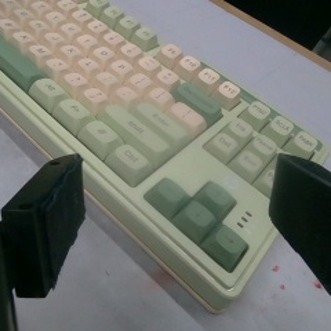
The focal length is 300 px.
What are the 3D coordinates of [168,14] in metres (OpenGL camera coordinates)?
(0.004, 0.194, -0.384)

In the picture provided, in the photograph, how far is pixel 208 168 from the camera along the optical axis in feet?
0.603

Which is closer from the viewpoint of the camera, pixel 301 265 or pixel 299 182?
pixel 299 182

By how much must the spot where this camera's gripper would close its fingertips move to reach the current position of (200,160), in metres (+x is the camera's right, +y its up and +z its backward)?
(0.017, 0.009, -0.074)

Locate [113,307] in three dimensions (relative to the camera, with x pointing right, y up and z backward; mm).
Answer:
(-24, -67, -140)

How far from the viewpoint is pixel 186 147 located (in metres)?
0.191

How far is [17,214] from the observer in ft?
0.215

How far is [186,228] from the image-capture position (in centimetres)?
15.0

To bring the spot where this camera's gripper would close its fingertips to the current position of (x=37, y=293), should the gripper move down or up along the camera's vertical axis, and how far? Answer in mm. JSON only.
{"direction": "down", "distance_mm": 24}

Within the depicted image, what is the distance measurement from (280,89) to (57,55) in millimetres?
241

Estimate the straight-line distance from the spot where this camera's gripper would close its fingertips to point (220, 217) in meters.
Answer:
0.058

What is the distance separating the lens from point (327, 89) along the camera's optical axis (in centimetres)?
37.1

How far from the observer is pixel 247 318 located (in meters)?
0.156

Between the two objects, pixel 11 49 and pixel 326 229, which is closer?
pixel 326 229

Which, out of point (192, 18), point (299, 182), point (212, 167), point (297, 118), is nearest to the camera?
point (299, 182)

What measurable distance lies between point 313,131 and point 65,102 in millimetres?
237

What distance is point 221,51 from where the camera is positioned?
0.355 metres

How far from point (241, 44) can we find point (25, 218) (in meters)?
0.382

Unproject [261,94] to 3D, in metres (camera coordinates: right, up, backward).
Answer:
(0.099, 0.074, -0.315)

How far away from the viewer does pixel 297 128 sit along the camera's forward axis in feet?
0.743

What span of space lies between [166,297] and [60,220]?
0.308 ft

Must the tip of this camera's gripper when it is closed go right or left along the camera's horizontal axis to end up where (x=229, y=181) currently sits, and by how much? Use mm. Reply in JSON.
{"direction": "right", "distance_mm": 34}

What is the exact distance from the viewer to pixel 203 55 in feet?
1.099

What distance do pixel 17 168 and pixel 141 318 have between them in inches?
4.24

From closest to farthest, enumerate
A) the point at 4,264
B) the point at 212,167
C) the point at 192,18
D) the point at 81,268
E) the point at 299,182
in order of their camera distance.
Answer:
the point at 4,264
the point at 299,182
the point at 81,268
the point at 212,167
the point at 192,18

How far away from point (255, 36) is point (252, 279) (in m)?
0.353

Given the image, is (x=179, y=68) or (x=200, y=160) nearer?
(x=200, y=160)
